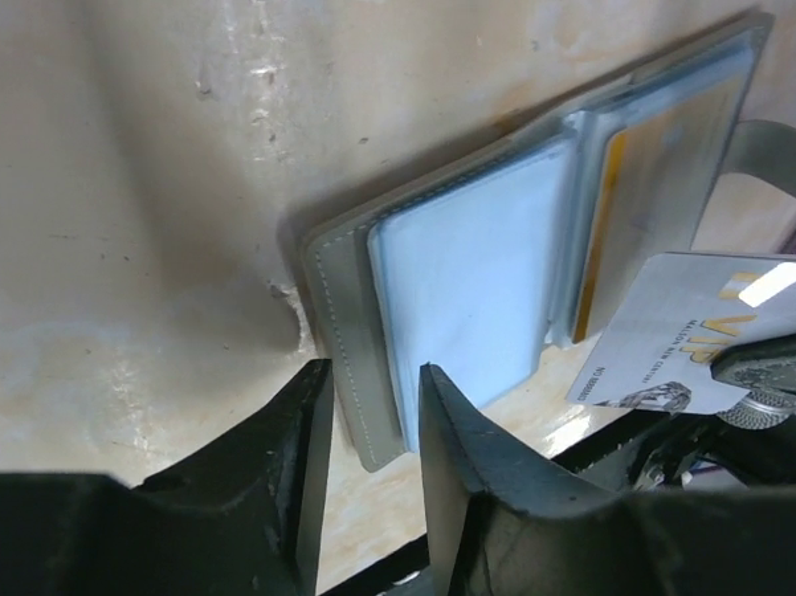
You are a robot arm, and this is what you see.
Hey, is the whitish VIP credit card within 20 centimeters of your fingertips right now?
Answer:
yes
